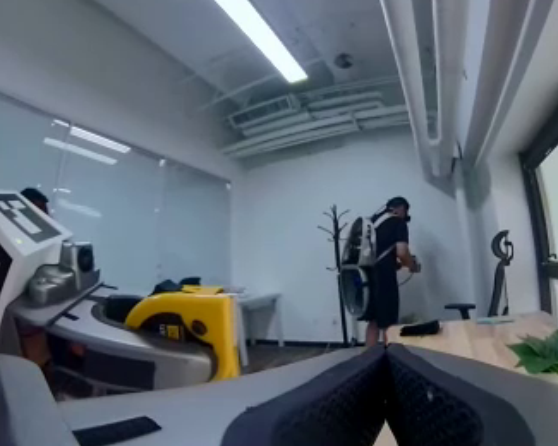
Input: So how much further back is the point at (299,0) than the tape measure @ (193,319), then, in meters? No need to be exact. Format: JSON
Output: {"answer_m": 1.8}
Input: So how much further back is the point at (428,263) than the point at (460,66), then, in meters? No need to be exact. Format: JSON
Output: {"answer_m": 1.6}
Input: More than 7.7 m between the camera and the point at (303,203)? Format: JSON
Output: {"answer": false}
